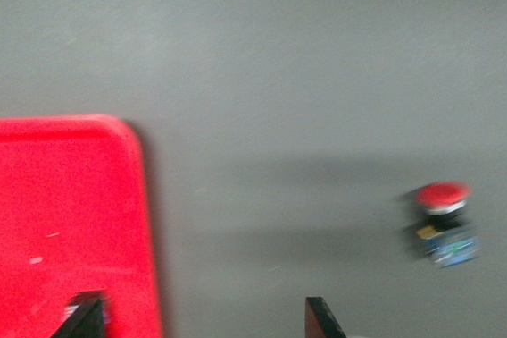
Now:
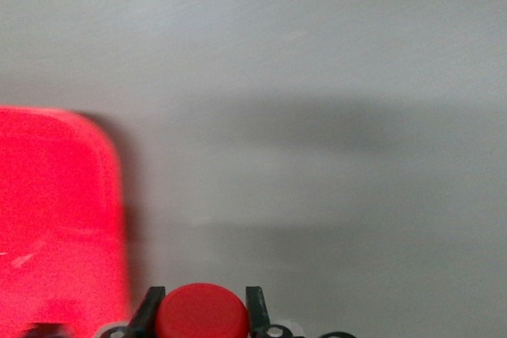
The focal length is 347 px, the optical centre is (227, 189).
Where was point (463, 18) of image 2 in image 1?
[360, 28]
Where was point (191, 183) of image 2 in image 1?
[195, 162]
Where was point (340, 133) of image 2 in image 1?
[294, 113]
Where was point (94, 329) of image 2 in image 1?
[129, 292]
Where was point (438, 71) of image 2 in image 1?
[352, 63]
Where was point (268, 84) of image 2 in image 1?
[240, 85]
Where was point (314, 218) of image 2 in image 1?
[287, 178]
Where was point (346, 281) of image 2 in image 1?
[319, 227]
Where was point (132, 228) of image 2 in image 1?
[155, 202]
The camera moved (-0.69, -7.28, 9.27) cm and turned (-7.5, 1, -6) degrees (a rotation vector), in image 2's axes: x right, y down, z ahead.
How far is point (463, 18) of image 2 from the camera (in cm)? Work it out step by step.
Same point in image 1: (360, 28)
Lens distortion: small
Without the rotation = (360, 28) rotated by (7.5, -1, 6) degrees = (382, -14)
Disparity in x = 382 − 463 = -81 px
Pixels from centre = 382 − 227 = 155 px
Depth = (focal length × move right − pixels from centre × move ahead) ÷ disparity = (347 × (-0.69) − 155 × 9.27) ÷ (-81) = (-239.43 − 1436.85) ÷ (-81) = -1676.28 ÷ (-81) = 20.7 cm
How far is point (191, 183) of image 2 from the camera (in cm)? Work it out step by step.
Same point in image 1: (195, 162)
Lens distortion: small
Without the rotation = (195, 162) rotated by (7.5, -1, 6) degrees = (194, 112)
Disparity in y = 112 − 183 = -71 px
Pixels from centre = 112 − 189 = -77 px
Depth = (focal length × move down − pixels from centre × move ahead) ÷ disparity = (347 × (-7.28) − (-77) × 9.27) ÷ (-71) = (-2526.16 − (-713.79)) ÷ (-71) = -1812.37 ÷ (-71) = 25.5 cm
